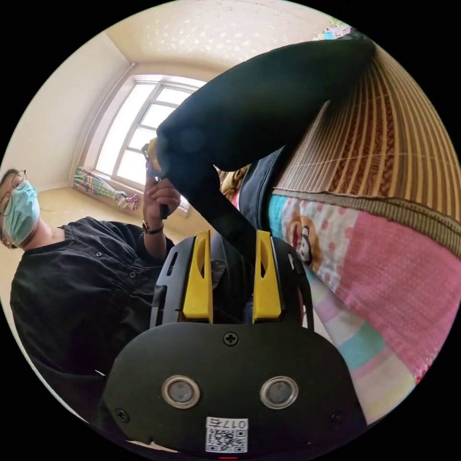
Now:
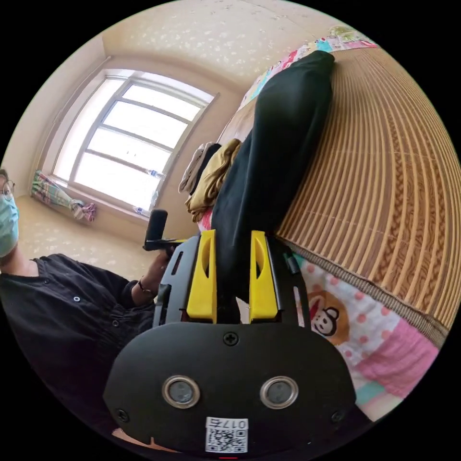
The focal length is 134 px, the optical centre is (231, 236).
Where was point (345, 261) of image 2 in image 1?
[310, 187]
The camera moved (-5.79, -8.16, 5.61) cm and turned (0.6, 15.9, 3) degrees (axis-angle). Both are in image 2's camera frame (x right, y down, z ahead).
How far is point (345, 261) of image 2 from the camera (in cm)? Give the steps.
Same point in image 1: (310, 187)
Lens distortion: too large to triangulate
Estimated depth ≈ 9.7 cm
